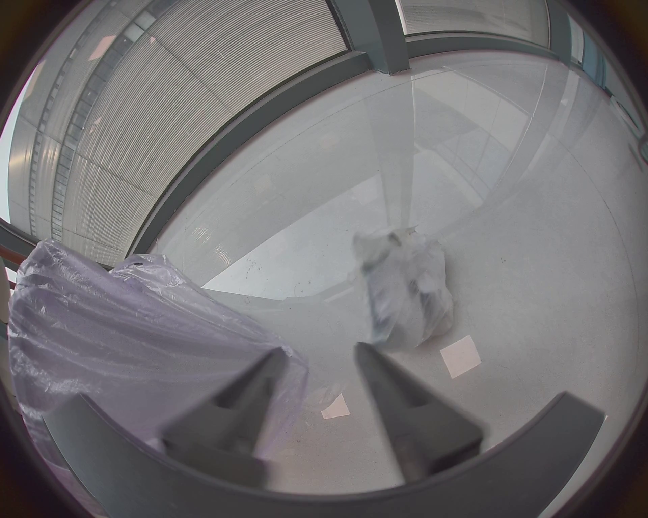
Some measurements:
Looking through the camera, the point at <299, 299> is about 21 cm away.
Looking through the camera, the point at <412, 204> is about 18 cm away.
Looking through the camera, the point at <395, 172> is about 19 cm away.
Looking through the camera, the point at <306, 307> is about 20 cm away.
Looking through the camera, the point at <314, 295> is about 20 cm away.
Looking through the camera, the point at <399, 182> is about 19 cm away.
